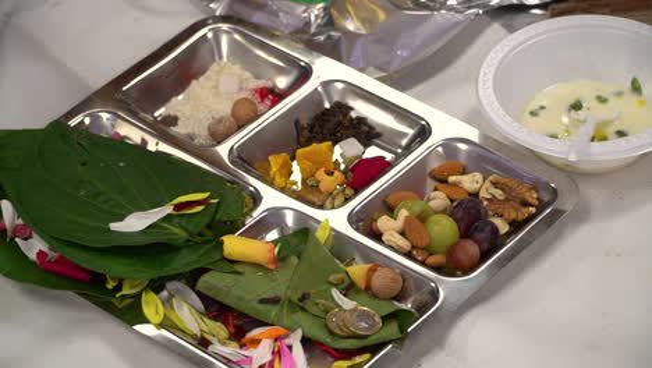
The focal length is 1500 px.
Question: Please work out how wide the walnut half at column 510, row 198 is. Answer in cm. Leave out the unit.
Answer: 2.6

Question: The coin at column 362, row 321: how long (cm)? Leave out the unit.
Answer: 2.3

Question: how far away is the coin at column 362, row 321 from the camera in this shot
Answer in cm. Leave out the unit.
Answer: 85.4

